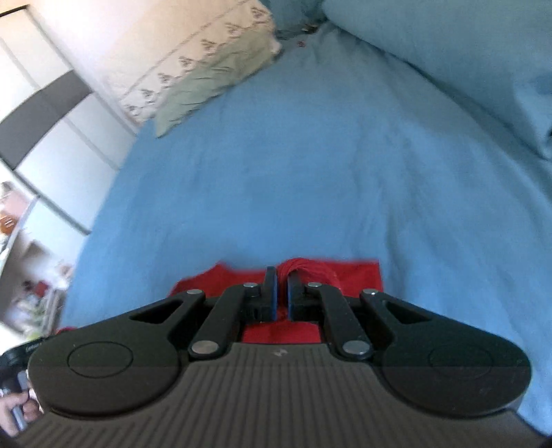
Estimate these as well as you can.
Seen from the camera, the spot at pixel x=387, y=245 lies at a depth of 25.3 centimetres.
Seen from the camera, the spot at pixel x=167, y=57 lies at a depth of 103.1 centimetres.
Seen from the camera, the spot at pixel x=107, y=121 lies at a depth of 135.5 centimetres.
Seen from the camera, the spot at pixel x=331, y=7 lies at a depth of 51.1 centimetres.
